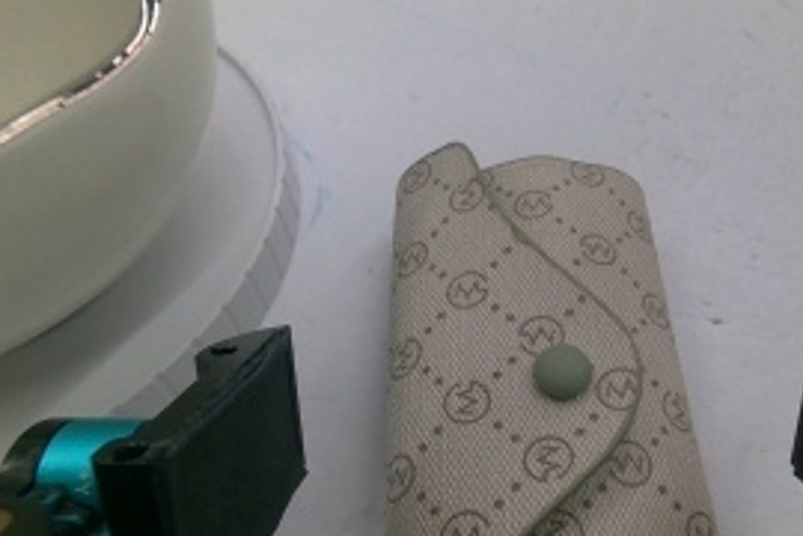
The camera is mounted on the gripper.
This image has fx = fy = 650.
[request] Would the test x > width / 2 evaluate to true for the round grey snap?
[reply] Yes
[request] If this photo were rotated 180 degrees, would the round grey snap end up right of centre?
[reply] No
